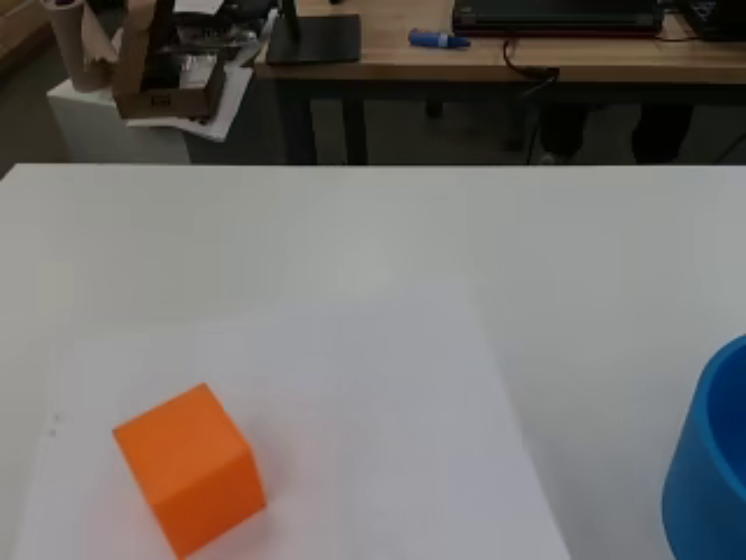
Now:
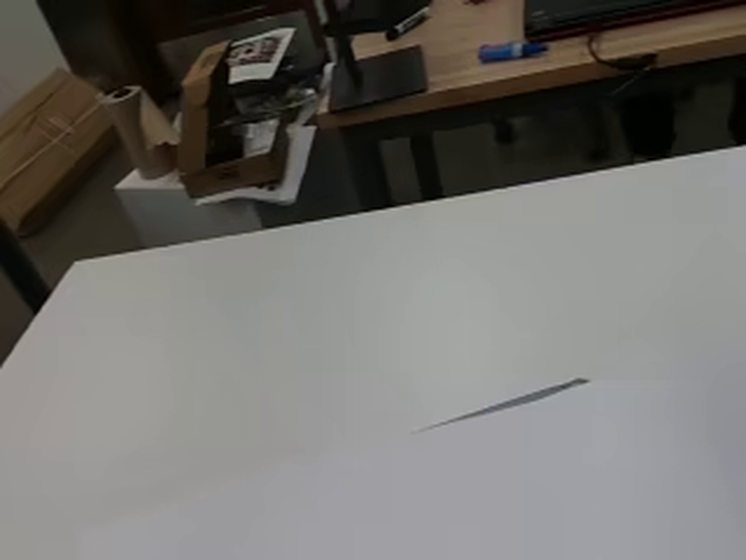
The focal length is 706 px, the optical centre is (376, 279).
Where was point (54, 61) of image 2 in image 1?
out of view
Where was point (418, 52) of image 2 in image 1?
[356, 21]
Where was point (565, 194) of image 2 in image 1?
[442, 179]
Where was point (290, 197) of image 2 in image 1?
[219, 135]
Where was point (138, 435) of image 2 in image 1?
[60, 317]
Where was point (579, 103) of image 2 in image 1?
[488, 99]
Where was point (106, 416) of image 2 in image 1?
[32, 298]
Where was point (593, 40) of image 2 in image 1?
[508, 45]
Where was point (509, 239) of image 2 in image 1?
[391, 208]
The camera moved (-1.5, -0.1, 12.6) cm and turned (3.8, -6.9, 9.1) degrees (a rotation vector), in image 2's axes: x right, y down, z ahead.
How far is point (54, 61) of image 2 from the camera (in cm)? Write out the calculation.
Match in image 1: out of view, so can't triangulate
Depth by eye ≈ 265.9 cm
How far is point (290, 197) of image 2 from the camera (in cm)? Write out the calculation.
Match in image 1: (219, 135)
Lens distortion: small
With the camera's turn undone = (219, 135) rotated by (-3.8, 6.9, -9.1) degrees = (291, 205)
Parallax in y = 205 - 197 = 8 px, too small to triangulate
Depth by eye ≈ 122.7 cm
